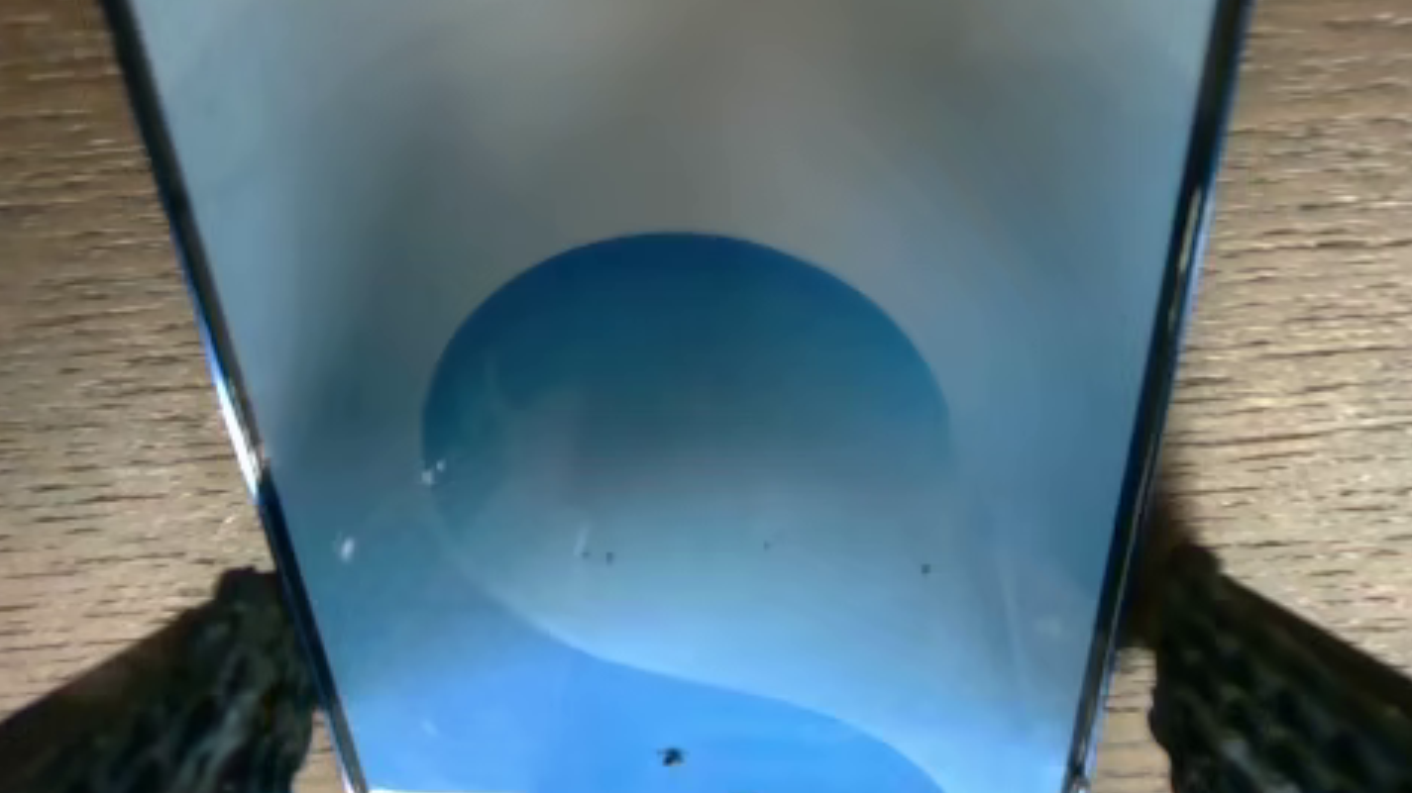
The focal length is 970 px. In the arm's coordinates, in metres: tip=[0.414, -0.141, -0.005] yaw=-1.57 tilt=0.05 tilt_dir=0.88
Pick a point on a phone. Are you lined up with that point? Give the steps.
Phone: at (685, 114)
Going straight down, the gripper lands at: (732, 622)
Offset right in the image ≈ -0.003 m
Offset up in the image ≈ 0.053 m
Image right, in the arm's axes = (cos(yaw), sin(yaw)) = (cos(-1.57), sin(-1.57)) = (0.001, -1.000)
Image up, in the arm's axes = (-sin(yaw), cos(yaw)) = (1.000, 0.001)
Move = offset right × image right + offset up × image up = -0.003 × (0.001, -1.000) + 0.053 × (1.000, 0.001) = (0.053, 0.003) m
New position = tip + move = (0.414, -0.141) + (0.053, 0.003) = (0.467, -0.138) m
Length of the move = √(0.053² + 0.003²) = 0.053 m
Lined up (within 0.02 m)? 0.053 ≥ 0.02, so no
